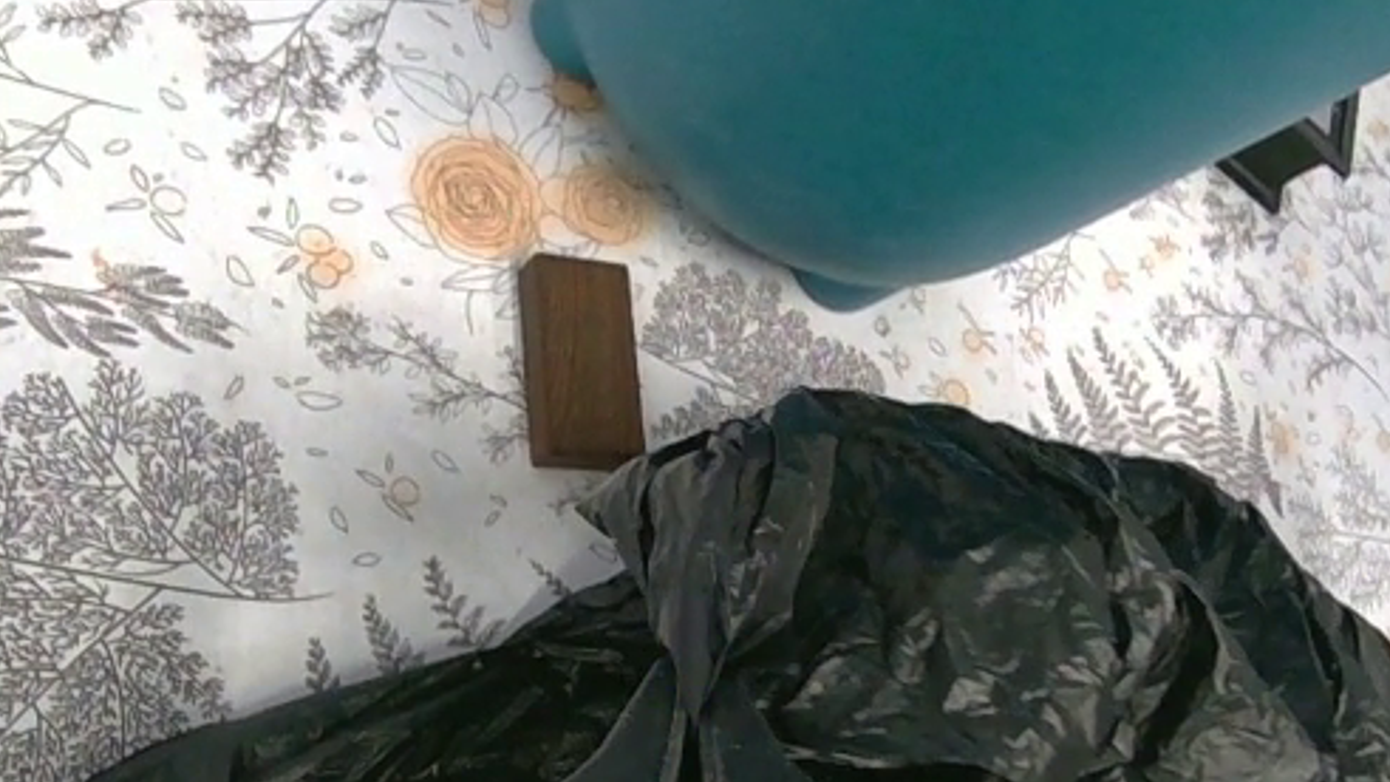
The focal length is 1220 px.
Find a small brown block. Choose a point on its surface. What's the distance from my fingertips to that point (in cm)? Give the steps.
Where the fingertips would meet: at (698, 671), depth ≈ 14.9 cm
Small brown block: at (573, 290), depth ≈ 34.6 cm
Ahead = object depth − fingertip depth = 34.6 − 14.9 = 19.7 cm
Right of the fingertips ≈ -3.9 cm
Down from the fingertips ≈ -8.3 cm
Straight-line distance = √(ahead² + right² + down²) = √(19.7² + (-3.9)² + (-8.3)²) = 21.7 cm
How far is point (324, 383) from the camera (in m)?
0.32
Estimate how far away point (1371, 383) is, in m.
0.57
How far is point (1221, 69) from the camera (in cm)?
25.8
